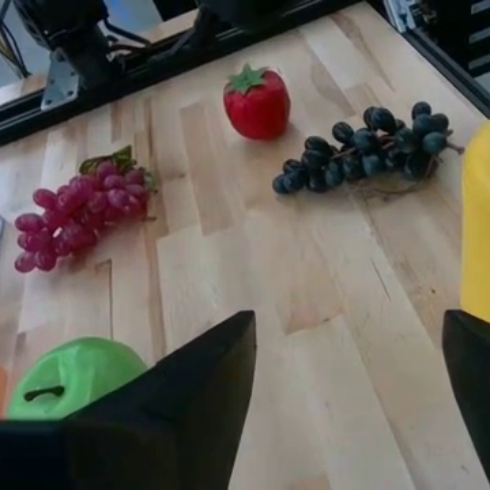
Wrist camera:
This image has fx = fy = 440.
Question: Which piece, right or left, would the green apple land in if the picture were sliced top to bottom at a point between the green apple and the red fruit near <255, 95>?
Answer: left

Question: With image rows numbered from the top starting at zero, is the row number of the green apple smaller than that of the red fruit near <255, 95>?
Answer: no

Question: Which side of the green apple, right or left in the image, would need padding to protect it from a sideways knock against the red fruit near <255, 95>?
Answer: right

